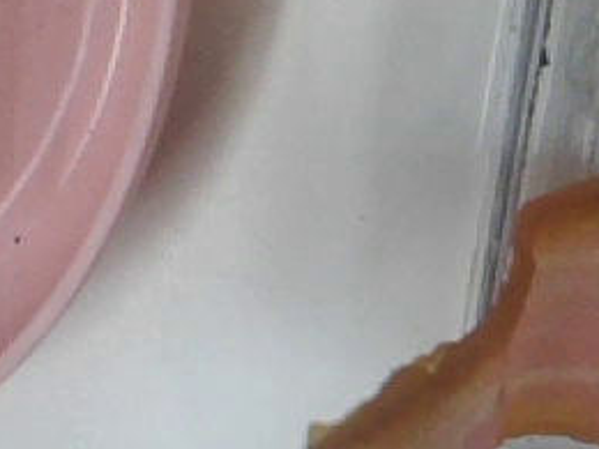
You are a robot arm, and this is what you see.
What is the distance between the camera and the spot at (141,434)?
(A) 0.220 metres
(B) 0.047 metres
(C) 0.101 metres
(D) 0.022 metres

(A)

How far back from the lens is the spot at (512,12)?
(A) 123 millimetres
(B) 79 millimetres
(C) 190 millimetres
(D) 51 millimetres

(C)

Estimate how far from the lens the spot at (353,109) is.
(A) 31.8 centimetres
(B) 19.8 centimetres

(B)

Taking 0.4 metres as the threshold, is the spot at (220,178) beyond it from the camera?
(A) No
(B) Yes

(A)

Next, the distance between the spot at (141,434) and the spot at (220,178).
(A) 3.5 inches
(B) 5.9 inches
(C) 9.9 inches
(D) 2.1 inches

(D)

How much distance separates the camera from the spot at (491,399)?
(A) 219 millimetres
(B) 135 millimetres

(B)

